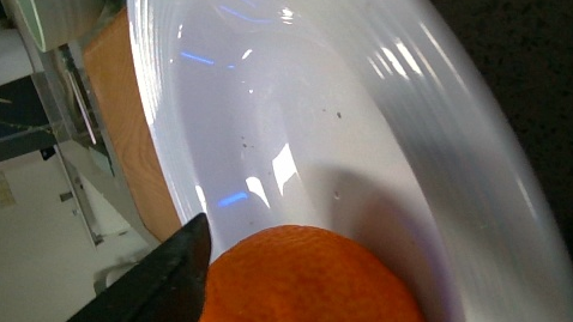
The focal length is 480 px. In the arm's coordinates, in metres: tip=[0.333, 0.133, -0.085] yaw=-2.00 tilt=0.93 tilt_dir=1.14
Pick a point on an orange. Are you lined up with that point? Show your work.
Orange: pixel (307, 320)
Where the gripper would land, going straight down: (477, 174)
Error right in the image ≈ -0.010 m
Error up in the image ≈ -0.031 m
Image right, in the arm's axes = (cos(yaw), sin(yaw)) = (cos(-2.00), sin(-2.00)) = (-0.416, -0.909)
Image up, in the arm's axes = (-sin(yaw), cos(yaw)) = (0.909, -0.416)
Move = error right × image right + error up × image up = -0.010 × (-0.416, -0.909) + (-0.031) × (0.909, -0.416) = (-0.024, 0.022) m
Target = tip + move = (0.333, 0.133) + (-0.024, 0.022) = (0.309, 0.155) m
Distance to move = √((-0.024)² + 0.022²) = 0.033 m
Lined up (within 0.02 m)? 0.033 ≥ 0.02, so no
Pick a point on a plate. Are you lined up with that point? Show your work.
Plate: pixel (312, 95)
Where the gripper would land, going straight down: (477, 174)
Error right in the image ≈ -0.060 m
Error up in the image ≈ -0.001 m
Image right, in the arm's axes = (cos(yaw), sin(yaw)) = (cos(-2.00), sin(-2.00)) = (-0.416, -0.909)
Image up, in the arm's axes = (-sin(yaw), cos(yaw)) = (0.909, -0.416)
Move = error right × image right + error up × image up = -0.060 × (-0.416, -0.909) + (-0.001) × (0.909, -0.416) = (0.024, 0.055) m
Target = tip + move = (0.333, 0.133) + (0.024, 0.055) = (0.357, 0.188) m
Distance to move = √(0.024² + 0.055²) = 0.060 m
Lined up (within 0.02 m)? 0.060 ≥ 0.02, so no
